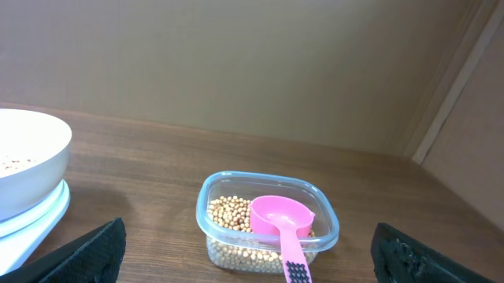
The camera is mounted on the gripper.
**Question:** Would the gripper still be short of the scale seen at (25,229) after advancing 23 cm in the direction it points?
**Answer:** no

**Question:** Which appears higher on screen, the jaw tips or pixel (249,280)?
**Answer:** the jaw tips

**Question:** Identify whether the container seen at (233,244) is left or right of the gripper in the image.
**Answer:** left

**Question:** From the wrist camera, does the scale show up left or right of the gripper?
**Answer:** left

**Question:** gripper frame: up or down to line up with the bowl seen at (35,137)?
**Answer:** down

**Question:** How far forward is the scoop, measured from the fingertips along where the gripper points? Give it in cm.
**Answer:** 18.4

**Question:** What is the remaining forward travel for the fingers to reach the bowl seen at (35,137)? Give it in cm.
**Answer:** 22.9

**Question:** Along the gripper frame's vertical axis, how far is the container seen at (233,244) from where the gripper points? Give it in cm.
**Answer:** 12.3 down

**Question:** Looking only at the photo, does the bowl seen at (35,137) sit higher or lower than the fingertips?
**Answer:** higher

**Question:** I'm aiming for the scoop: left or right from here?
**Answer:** right

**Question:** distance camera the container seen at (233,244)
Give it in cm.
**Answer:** 24.7

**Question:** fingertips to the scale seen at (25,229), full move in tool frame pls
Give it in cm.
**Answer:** 23.3 to the left, 12.1 down and 12.7 forward

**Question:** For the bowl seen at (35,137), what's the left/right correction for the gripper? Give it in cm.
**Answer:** 28.1 to the left

